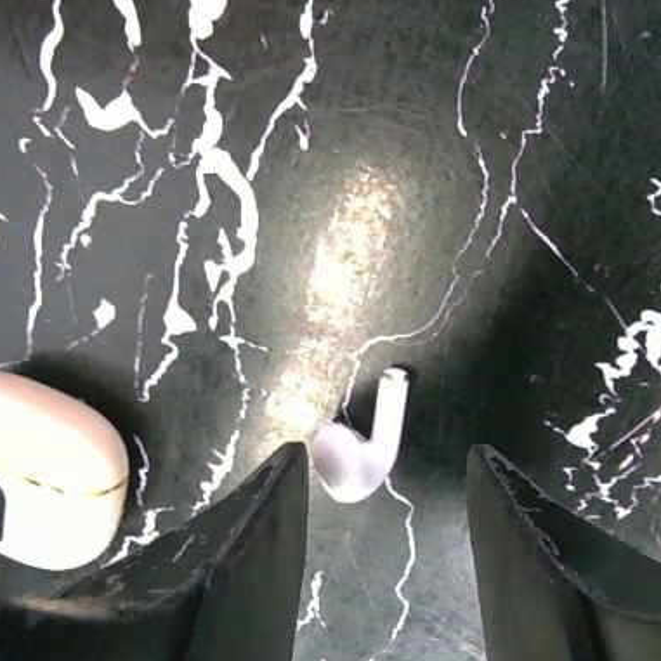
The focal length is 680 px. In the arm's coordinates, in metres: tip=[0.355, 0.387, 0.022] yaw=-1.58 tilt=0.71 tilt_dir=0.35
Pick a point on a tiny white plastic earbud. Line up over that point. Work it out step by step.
Tiny white plastic earbud: at (354, 464)
Going straight down, the gripper lands at: (390, 448)
Gap right in the picture ≈ -0.007 m
Gap up in the picture ≈ -0.003 m
Picture right, in the arm's axes = (cos(yaw), sin(yaw)) = (cos(-1.58), sin(-1.58)) = (-0.009, -1.000)
Picture up, in the arm's axes = (-sin(yaw), cos(yaw)) = (1.000, -0.009)
Move = gap right * picture right + gap up * picture up = -0.007 * (-0.009, -1.000) + (-0.003) * (1.000, -0.009) = (-0.003, 0.007) m
Target = tip + move = (0.355, 0.387) + (-0.003, 0.007) = (0.352, 0.394) m
Distance to move = sqrt((-0.003)^2 + 0.007^2) = 0.008 m
Lined up before moving (within 0.02 m)? 0.008 < 0.02, so yes
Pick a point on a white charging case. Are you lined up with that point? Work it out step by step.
White charging case: at (23, 469)
Going straight down, the gripper lands at: (390, 448)
Gap right in the picture ≈ -0.084 m
Gap up in the picture ≈ -0.007 m
Picture right, in the arm's axes = (cos(yaw), sin(yaw)) = (cos(-1.58), sin(-1.58)) = (-0.009, -1.000)
Picture up, in the arm's axes = (-sin(yaw), cos(yaw)) = (1.000, -0.009)
Move = gap right * picture right + gap up * picture up = -0.084 * (-0.009, -1.000) + (-0.007) * (1.000, -0.009) = (-0.006, 0.084) m
Target = tip + move = (0.355, 0.387) + (-0.006, 0.084) = (0.349, 0.471) m
Distance to move = sqrt((-0.006)^2 + 0.084^2) = 0.084 m
Lined up (within 0.02 m)? 0.084 >= 0.02, so no
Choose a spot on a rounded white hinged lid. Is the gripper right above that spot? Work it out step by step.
Rounded white hinged lid: at (26, 431)
Going straight down, the gripper lands at: (390, 448)
Gap right in the picture ≈ -0.083 m
Gap up in the picture ≈ 0.002 m
Picture right, in the arm's axes = (cos(yaw), sin(yaw)) = (cos(-1.58), sin(-1.58)) = (-0.009, -1.000)
Picture up, in the arm's axes = (-sin(yaw), cos(yaw)) = (1.000, -0.009)
Move = gap right * picture right + gap up * picture up = -0.083 * (-0.009, -1.000) + 0.002 * (1.000, -0.009) = (0.003, 0.083) m
Target = tip + move = (0.355, 0.387) + (0.003, 0.083) = (0.358, 0.470) m
Distance to move = sqrt(0.003^2 + 0.083^2) = 0.083 m
Lined up (within 0.02 m)? 0.083 >= 0.02, so no
